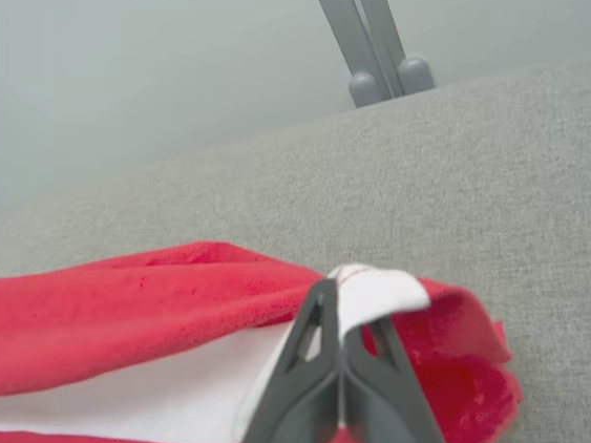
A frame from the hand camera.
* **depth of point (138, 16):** 71.3 cm
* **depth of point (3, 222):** 56.4 cm
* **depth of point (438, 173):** 30.7 cm
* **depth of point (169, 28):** 71.7 cm
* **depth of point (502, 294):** 23.0 cm
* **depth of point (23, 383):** 16.2 cm
